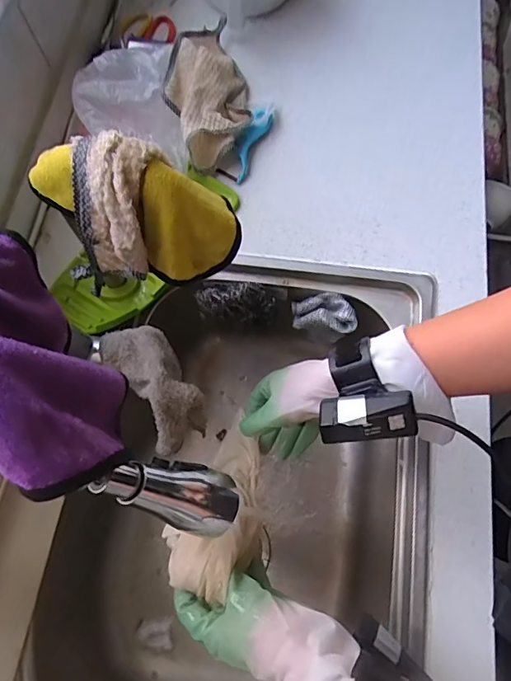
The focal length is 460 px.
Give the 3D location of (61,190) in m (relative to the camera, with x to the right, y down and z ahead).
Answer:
(-0.153, -0.119, 0.364)

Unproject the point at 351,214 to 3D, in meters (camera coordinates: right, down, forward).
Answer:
(0.125, -0.163, 0.600)

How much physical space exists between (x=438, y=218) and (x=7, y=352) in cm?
54.7

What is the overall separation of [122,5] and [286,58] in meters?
0.264

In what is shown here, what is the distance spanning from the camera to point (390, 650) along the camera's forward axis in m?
0.355

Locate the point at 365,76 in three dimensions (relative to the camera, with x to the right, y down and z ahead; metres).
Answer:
(0.167, -0.401, 0.700)

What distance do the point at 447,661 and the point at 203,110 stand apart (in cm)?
65.5

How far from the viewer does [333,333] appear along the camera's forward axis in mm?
586

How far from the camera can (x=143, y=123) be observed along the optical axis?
56.9cm

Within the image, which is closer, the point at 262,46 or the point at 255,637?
the point at 255,637

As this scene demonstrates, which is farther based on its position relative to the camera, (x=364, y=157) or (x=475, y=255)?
(x=364, y=157)

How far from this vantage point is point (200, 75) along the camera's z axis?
1.945 feet

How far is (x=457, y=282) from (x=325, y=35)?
1.429 feet

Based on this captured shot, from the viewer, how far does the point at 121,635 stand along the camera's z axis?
618mm

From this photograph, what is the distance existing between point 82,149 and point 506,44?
0.950 metres

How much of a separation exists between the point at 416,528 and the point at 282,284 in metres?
0.315

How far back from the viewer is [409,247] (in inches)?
23.05

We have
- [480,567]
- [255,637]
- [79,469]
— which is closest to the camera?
[79,469]

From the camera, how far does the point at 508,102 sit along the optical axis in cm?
107.7

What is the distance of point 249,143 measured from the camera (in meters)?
0.625

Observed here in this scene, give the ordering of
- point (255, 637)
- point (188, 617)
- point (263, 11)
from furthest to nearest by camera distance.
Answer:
point (263, 11) > point (188, 617) > point (255, 637)

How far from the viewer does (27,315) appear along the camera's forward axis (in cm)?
27.8

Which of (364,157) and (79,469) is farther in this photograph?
(364,157)
